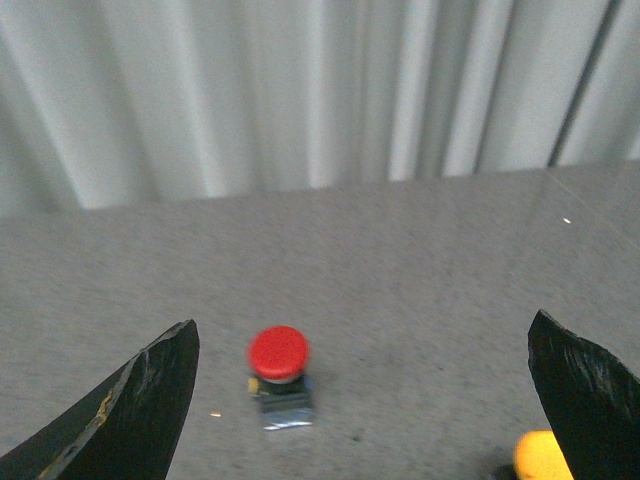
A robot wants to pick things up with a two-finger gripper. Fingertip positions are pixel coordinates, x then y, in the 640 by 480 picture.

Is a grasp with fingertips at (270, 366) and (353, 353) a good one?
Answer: No

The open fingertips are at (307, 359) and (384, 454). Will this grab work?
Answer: No

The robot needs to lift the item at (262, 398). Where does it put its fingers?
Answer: [[236, 384], [324, 371]]

